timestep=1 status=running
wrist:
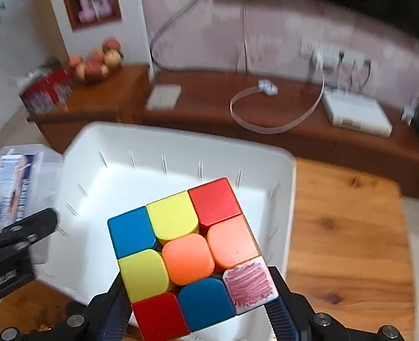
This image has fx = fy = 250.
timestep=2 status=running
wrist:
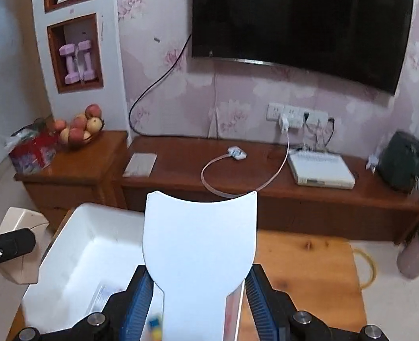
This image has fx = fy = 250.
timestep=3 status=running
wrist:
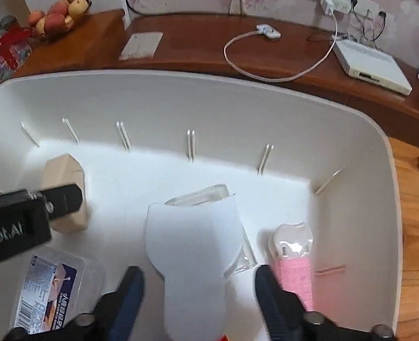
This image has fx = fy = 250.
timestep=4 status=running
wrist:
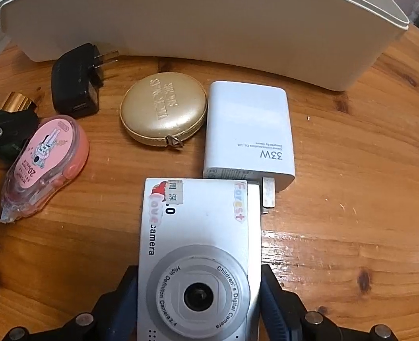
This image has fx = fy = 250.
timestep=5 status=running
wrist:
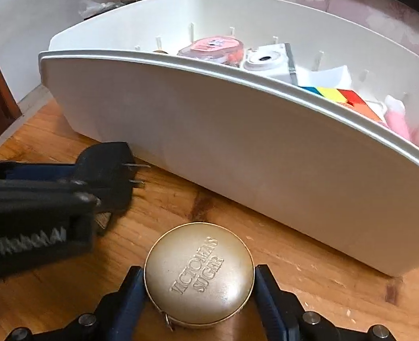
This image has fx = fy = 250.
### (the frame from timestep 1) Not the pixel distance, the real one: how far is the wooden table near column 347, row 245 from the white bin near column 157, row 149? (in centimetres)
31.5 centimeters.

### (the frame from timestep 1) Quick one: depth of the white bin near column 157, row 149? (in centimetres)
35.7 centimeters.

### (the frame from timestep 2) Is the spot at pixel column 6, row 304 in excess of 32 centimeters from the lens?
Yes.

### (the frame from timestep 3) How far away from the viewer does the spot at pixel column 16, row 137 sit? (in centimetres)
18.6 centimeters.

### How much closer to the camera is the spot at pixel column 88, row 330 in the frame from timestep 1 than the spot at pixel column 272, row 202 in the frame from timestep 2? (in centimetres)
98.3 centimeters.

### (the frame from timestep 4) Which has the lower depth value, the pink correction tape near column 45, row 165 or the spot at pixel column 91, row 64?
The pink correction tape near column 45, row 165.

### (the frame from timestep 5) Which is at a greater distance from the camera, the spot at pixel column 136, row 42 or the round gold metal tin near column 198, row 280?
The spot at pixel column 136, row 42.

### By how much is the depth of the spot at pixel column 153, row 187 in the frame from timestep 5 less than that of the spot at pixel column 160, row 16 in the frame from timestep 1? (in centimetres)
83.2 centimeters.

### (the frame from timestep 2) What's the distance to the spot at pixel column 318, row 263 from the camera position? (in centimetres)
42.3 centimeters.

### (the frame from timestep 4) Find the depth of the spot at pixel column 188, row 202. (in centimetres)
10.8 centimeters.

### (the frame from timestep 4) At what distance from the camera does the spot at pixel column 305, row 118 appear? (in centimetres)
15.1 centimeters.

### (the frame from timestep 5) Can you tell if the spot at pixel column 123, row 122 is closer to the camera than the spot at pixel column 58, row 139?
Yes.

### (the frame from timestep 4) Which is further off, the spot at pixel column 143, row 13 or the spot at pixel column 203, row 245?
The spot at pixel column 143, row 13.

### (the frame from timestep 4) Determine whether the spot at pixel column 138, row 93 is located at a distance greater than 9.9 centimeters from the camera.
Yes.

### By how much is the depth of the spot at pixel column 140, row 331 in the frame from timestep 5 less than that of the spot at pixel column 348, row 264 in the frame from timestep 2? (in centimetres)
32.4 centimeters.

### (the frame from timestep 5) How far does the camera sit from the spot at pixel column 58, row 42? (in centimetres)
15.2 centimeters.

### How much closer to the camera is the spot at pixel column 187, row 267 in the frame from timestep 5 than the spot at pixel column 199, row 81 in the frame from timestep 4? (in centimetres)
5.8 centimeters.

